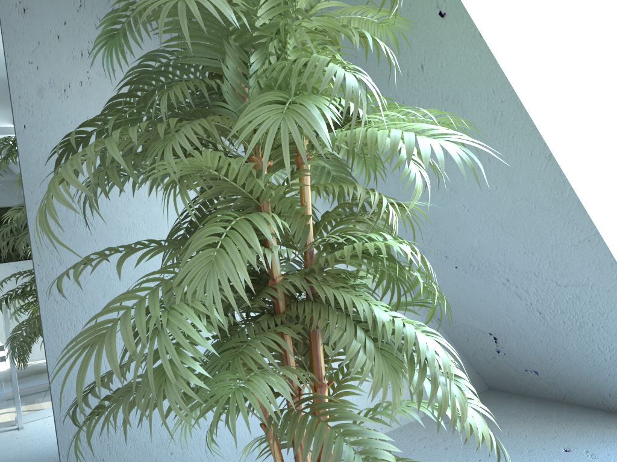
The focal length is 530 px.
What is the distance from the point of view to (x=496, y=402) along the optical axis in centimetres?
284

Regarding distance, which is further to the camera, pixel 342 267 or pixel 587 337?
pixel 342 267

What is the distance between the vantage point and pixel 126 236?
2042mm

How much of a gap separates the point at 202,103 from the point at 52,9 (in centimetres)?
107

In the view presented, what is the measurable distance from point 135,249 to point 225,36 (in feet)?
1.61

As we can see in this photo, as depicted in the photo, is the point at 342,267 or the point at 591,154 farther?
the point at 342,267

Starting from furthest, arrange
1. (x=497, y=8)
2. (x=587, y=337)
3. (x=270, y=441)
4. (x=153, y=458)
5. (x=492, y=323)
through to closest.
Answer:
1. (x=492, y=323)
2. (x=587, y=337)
3. (x=153, y=458)
4. (x=497, y=8)
5. (x=270, y=441)

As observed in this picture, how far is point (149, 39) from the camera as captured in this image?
2.16 m

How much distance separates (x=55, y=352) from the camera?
1874 mm

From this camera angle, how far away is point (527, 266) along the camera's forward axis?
2.14 metres

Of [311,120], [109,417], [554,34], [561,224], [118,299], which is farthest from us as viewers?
[561,224]

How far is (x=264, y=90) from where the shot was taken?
0.99 m

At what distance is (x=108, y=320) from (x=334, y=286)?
0.43m

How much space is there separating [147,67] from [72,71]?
765mm

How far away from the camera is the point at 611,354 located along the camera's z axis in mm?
2211

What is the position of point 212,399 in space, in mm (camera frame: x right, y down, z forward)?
(-158, 276, 876)

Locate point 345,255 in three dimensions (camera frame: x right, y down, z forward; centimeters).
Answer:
(7, 5, 102)

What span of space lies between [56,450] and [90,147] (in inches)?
57.5

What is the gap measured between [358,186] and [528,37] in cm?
89

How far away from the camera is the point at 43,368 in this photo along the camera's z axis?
73.4 inches

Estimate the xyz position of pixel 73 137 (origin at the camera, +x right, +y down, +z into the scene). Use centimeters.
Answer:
(-47, -19, 106)

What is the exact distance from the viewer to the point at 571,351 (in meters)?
2.36
